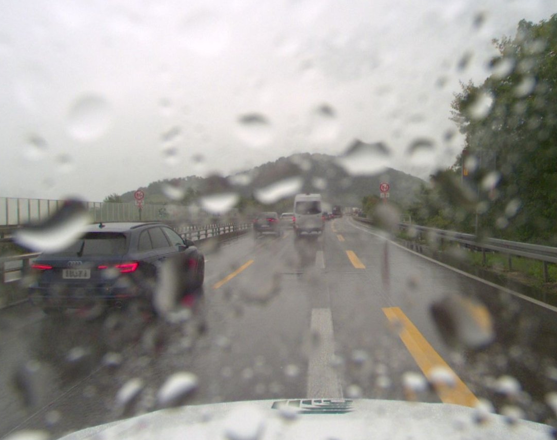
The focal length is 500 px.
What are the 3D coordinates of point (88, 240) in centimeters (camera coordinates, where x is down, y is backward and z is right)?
(25, -662, -245)

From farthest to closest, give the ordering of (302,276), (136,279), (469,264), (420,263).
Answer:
(420,263) → (302,276) → (469,264) → (136,279)

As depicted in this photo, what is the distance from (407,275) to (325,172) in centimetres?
992

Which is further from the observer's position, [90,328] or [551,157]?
[551,157]

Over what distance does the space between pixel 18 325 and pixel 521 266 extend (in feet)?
36.9

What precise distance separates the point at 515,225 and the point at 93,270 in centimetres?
1874

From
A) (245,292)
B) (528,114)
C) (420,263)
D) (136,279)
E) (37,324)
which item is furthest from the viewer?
(420,263)

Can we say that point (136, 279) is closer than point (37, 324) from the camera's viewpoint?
No

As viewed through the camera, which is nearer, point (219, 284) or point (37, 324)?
point (37, 324)

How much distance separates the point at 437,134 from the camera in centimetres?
3631

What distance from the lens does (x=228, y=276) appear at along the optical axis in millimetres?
12248

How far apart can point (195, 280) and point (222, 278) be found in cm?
244

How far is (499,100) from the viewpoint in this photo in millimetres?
18643

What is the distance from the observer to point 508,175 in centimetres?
2298

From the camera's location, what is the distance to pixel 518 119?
18.6 m

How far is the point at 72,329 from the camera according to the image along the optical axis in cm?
647

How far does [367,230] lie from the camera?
37902 mm

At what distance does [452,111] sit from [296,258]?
12056mm

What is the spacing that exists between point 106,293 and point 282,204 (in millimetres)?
23523

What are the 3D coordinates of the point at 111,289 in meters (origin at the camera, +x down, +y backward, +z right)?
(0.88, -6.57, -2.14)

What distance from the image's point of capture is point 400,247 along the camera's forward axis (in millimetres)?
37384

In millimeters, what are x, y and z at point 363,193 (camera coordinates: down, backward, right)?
(-2018, -37912, 6635)

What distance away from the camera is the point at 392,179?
37460 millimetres
